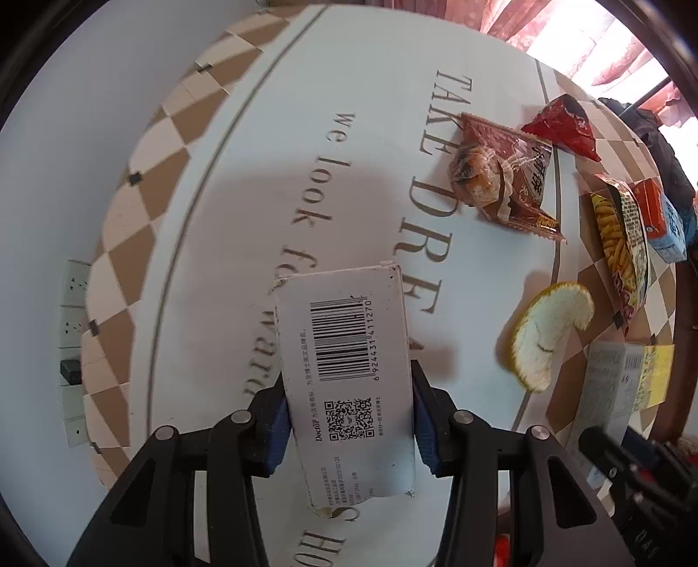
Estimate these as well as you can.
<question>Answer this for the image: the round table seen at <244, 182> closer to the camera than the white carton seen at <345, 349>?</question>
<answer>No.</answer>
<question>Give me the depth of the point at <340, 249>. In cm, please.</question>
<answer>11.9 centimetres.</answer>
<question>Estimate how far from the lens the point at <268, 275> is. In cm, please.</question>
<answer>11.9 centimetres.</answer>
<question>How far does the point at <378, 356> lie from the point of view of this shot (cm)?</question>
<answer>8.6 centimetres.</answer>
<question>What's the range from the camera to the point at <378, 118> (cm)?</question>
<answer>12.4 centimetres.</answer>
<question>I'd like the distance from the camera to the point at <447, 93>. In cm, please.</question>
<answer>12.5 centimetres.</answer>
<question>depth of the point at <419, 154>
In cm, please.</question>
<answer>12.2 centimetres.</answer>
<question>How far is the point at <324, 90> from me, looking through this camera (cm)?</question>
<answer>12.7 centimetres.</answer>
